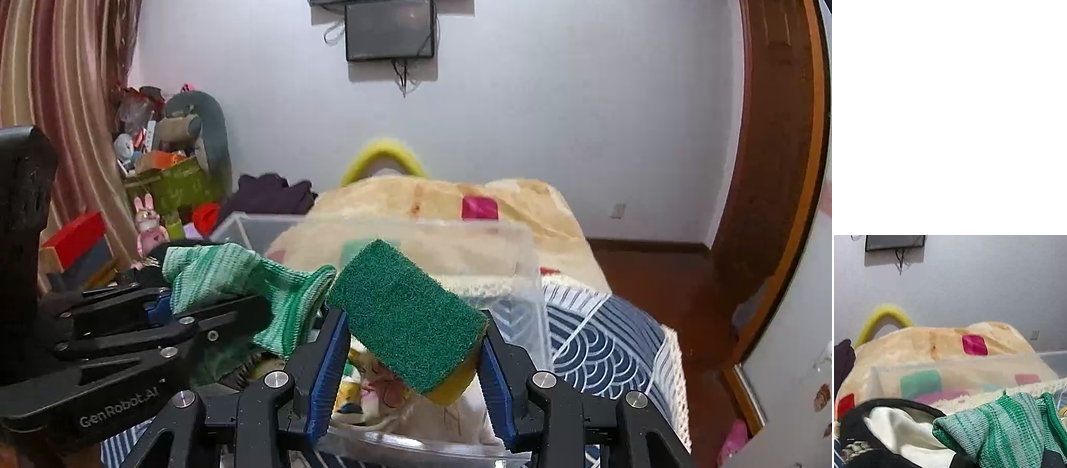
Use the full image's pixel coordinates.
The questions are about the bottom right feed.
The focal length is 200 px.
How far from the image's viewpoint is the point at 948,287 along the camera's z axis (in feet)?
4.742

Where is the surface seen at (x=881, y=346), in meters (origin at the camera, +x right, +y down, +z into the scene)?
(-0.245, -0.022, 0.688)

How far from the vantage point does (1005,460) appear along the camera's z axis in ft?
0.252

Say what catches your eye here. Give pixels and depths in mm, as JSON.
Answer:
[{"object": "green striped knit cloth", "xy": [1008, 455], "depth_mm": 78}]

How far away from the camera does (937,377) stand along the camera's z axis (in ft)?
0.681

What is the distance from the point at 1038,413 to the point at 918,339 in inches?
24.70

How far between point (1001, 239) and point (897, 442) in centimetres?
157.4

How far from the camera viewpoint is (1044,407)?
105 millimetres

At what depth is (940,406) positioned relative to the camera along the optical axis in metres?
0.229

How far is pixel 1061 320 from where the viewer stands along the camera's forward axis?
5.837 feet

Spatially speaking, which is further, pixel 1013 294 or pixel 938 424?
pixel 1013 294

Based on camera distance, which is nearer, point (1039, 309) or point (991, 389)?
point (991, 389)

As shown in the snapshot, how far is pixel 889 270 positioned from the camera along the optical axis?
129.9 centimetres

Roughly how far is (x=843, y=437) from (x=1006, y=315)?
166.9cm

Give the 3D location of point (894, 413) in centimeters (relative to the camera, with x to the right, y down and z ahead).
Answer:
(-3.9, 4.0, 13.1)

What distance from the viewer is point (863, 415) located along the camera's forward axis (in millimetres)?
119

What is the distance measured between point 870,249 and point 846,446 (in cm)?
136.1
